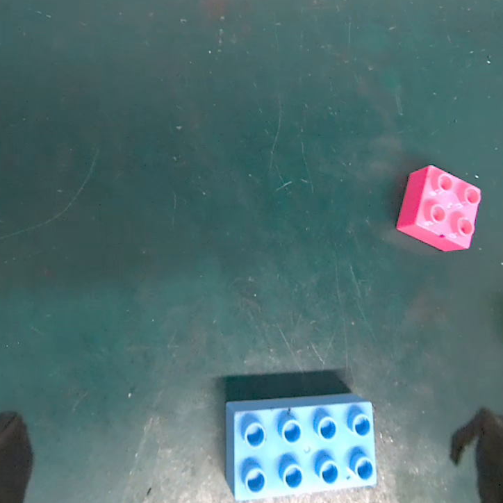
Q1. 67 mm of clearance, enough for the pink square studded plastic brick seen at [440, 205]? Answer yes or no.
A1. yes

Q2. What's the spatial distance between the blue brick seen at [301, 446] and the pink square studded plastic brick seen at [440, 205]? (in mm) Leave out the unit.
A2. 122

